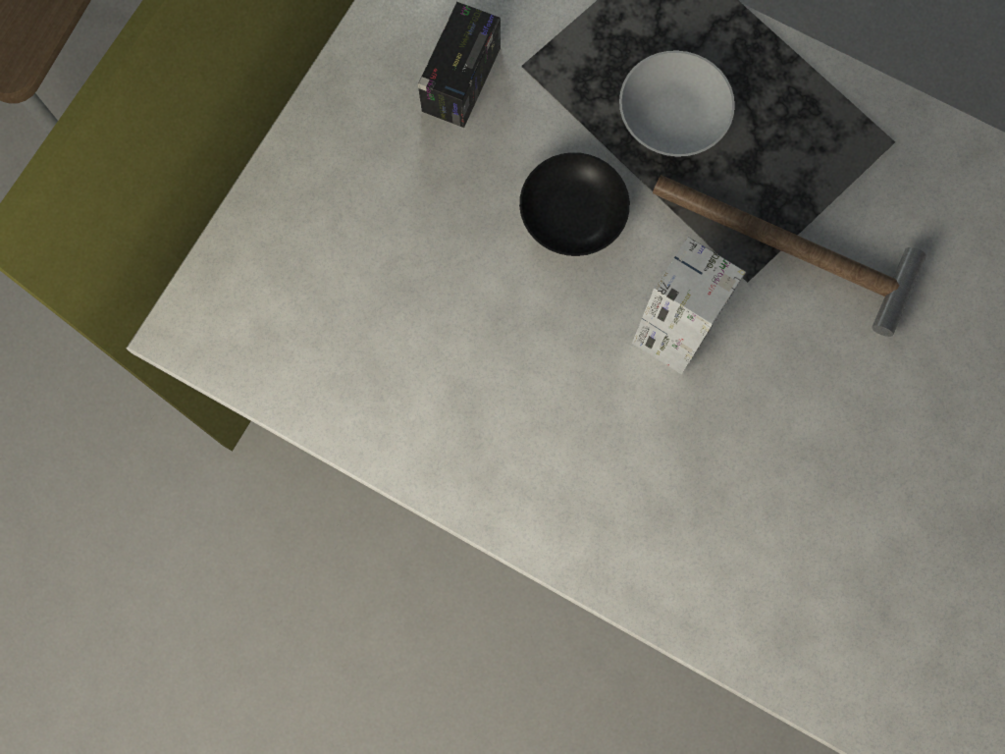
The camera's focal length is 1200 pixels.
Input: Does the bowl at column 676, row 103 measure less than 0.2 m from side to side? (Y/N)
Output: Y
Input: Looking at this photo, what's the depth of the box at column 459, row 64, in m? Just the number.
Output: 1.46
